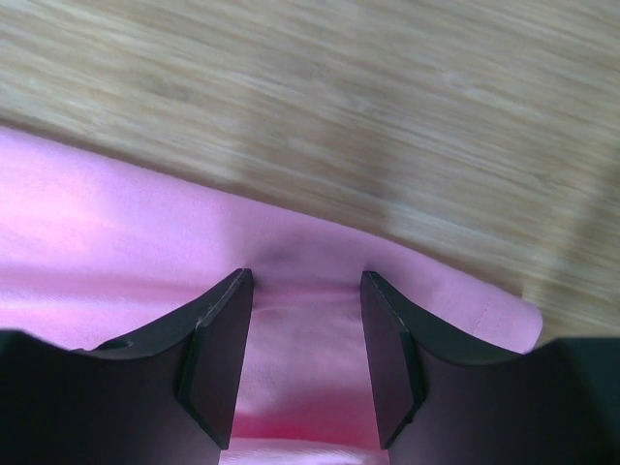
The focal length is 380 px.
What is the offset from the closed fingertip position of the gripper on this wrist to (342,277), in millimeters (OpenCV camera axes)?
(15, 1, 6)

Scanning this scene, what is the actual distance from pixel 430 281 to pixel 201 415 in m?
0.102

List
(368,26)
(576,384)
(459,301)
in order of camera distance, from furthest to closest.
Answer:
(459,301) → (368,26) → (576,384)

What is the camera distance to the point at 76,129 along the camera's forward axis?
143mm

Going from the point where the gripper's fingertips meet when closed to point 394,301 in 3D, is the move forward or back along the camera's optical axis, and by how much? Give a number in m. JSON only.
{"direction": "back", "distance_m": 0.043}

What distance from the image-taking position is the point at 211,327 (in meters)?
0.090

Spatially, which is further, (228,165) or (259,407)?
(259,407)

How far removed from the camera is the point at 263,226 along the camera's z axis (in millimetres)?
148

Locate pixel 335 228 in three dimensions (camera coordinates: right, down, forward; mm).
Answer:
(9, -2, 149)

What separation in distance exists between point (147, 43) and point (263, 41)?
0.139ft

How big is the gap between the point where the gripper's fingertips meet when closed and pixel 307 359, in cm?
3.9

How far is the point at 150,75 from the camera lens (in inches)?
5.45

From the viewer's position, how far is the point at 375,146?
143 mm

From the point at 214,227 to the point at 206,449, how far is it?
0.080m

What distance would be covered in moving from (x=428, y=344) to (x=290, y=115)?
0.321ft

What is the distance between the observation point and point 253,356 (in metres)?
0.162

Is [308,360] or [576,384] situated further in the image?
[308,360]

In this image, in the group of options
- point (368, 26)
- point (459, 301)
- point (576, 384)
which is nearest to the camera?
point (576, 384)

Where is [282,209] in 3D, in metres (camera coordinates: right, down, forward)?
(-0.011, -0.009, 0.147)

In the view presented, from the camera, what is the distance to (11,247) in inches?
5.76

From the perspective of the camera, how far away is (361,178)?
0.478 feet

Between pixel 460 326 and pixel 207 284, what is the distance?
10.5 centimetres

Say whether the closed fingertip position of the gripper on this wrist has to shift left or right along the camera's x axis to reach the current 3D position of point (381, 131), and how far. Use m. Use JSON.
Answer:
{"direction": "right", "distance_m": 0.029}

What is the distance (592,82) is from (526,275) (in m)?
0.075

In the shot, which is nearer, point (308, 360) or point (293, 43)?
point (293, 43)

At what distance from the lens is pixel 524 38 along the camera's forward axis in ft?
0.439

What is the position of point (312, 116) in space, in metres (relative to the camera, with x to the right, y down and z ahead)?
(0.000, -0.043, 0.141)
